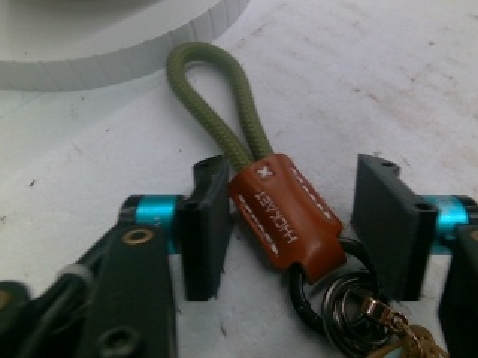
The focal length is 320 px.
the orange tag est. width: 22mm
the orange tag range from camera: 93mm
the orange tag longest visible dimension: 40mm
